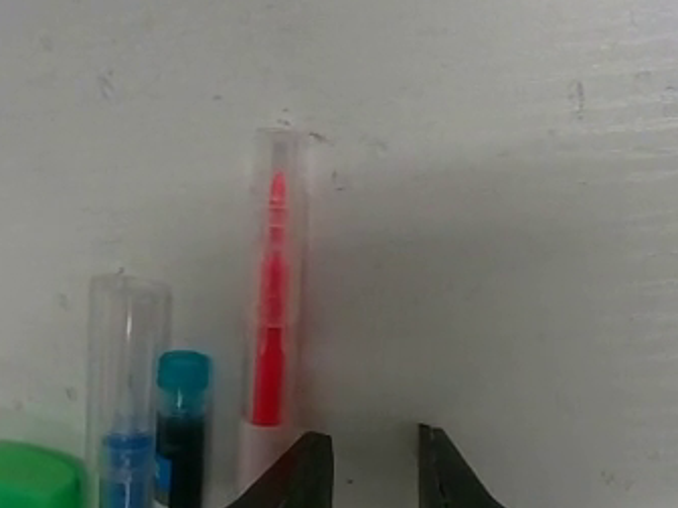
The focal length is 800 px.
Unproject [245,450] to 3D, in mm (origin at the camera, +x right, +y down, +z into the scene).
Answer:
(-18, 38, 155)

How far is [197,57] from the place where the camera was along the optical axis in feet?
0.472

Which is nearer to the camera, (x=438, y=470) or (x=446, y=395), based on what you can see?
(x=438, y=470)

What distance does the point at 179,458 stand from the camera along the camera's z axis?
0.156m

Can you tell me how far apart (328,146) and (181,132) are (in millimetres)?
27

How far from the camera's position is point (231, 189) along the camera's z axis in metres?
0.147

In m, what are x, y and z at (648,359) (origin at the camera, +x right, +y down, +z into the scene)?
(0.054, 0.018, 0.134)

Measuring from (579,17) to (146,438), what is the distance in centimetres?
11.0

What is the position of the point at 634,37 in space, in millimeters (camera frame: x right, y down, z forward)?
(46, -33, 125)

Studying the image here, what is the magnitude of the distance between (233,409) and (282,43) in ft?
0.225

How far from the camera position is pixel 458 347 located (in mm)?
142

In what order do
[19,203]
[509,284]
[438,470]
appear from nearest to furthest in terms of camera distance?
[438,470] → [509,284] → [19,203]

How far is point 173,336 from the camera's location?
157mm

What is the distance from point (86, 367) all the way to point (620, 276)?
0.104 meters

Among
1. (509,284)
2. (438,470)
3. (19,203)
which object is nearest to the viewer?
(438,470)

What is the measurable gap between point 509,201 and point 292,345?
48mm

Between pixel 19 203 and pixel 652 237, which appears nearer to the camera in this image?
pixel 652 237

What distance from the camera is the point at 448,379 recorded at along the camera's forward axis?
14.4 centimetres

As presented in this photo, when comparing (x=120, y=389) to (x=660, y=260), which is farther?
(x=120, y=389)

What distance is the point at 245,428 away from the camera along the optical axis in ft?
0.506

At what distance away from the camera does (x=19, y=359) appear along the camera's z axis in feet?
0.547

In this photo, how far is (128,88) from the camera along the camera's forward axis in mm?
148

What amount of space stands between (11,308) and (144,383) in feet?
0.104
